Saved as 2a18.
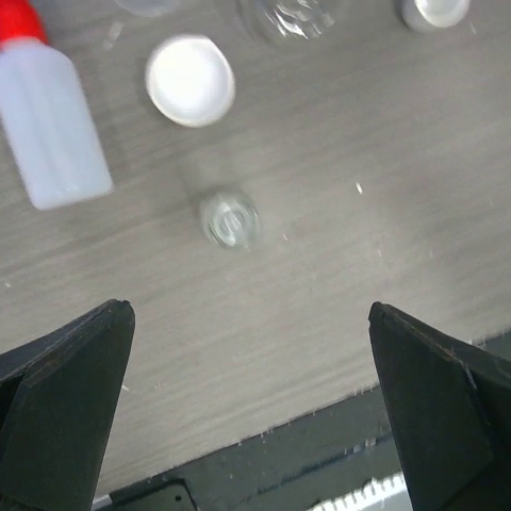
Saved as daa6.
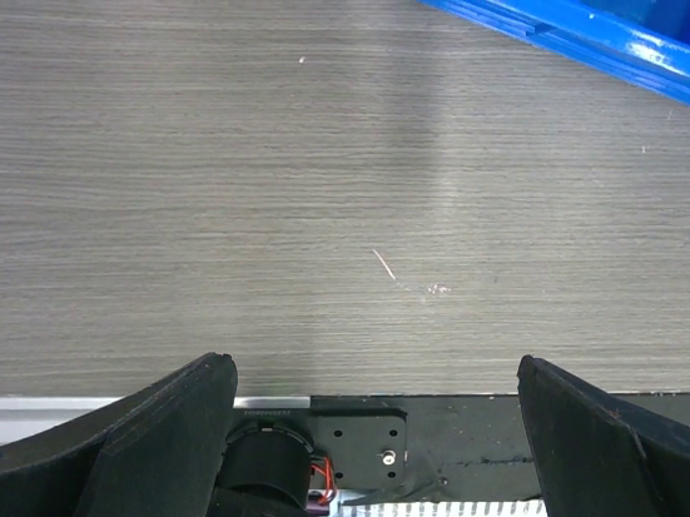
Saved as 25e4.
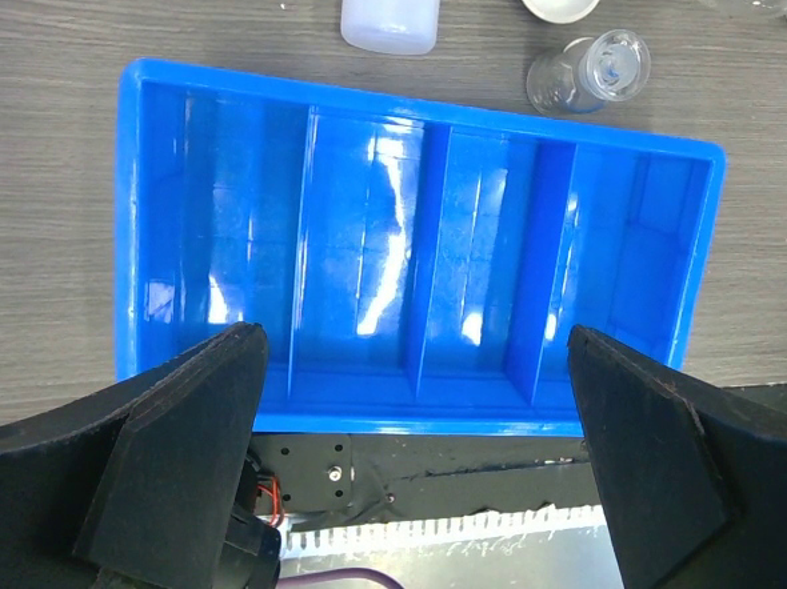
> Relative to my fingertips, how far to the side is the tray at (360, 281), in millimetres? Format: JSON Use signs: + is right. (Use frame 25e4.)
{"right_mm": -44}
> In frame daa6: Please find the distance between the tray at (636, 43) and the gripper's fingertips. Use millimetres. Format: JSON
{"value_mm": 161}
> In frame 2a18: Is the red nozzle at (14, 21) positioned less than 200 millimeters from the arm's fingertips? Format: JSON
{"value": false}
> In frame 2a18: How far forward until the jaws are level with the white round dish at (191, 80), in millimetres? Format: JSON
{"value_mm": 235}
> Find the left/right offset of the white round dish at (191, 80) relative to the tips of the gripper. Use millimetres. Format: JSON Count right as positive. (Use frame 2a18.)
{"right_mm": -49}
